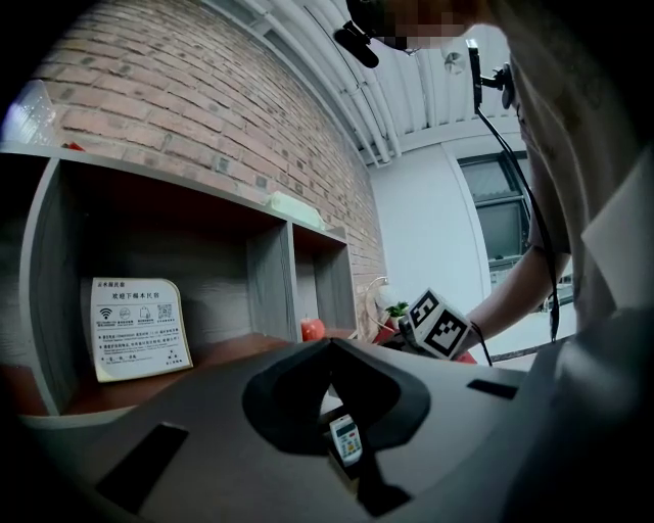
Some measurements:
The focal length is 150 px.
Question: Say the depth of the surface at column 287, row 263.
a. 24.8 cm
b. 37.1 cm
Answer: a. 24.8 cm

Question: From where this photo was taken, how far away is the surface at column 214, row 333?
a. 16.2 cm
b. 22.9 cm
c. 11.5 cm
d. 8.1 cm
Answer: b. 22.9 cm

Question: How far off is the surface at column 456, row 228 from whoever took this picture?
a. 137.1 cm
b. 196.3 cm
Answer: a. 137.1 cm

